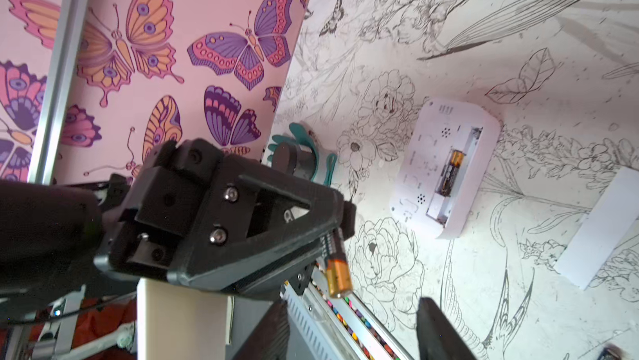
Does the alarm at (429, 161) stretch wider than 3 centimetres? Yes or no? yes
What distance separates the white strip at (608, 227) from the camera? 21.0 centimetres
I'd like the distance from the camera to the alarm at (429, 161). 28.6 centimetres
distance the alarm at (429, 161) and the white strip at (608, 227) 15.0 centimetres
